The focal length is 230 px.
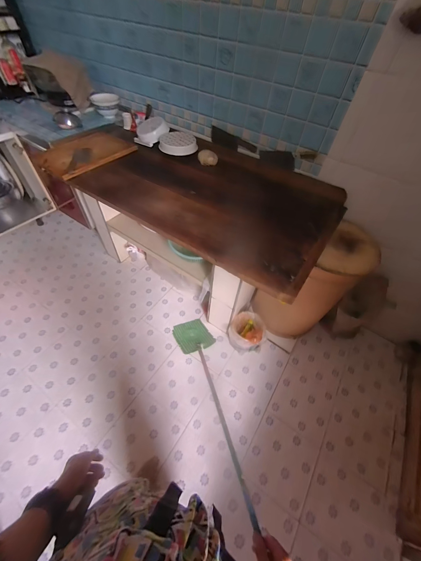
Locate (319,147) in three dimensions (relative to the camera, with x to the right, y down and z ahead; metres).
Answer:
(0.493, -0.600, 1.019)

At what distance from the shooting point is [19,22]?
158.5 centimetres

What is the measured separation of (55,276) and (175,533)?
5.459 feet

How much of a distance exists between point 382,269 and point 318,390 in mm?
831

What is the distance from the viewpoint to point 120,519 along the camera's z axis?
12.94 inches

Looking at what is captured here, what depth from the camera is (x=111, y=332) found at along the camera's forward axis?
1.33m

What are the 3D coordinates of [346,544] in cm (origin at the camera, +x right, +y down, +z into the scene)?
(53.1, 103.5, 88.7)

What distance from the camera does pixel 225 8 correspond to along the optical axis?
0.92 metres

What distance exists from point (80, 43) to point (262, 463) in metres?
2.49

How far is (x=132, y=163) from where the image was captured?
1.15 metres

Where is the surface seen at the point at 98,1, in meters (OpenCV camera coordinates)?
(-0.575, -1.435, 1.164)

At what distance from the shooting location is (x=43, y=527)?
338 mm

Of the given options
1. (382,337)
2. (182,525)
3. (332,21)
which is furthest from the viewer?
(382,337)

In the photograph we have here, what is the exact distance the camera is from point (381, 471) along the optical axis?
40.16 inches

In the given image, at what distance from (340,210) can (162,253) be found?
36.46 inches

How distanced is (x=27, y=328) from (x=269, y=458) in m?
1.48

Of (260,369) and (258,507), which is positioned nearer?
(258,507)

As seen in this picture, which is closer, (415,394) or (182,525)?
(182,525)

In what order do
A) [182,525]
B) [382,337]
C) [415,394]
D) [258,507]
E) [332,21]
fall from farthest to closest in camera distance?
[382,337]
[415,394]
[258,507]
[332,21]
[182,525]

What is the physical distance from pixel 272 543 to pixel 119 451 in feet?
2.84

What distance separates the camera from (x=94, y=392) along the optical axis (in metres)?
1.15

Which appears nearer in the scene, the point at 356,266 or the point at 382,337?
the point at 356,266

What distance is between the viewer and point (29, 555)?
0.31m
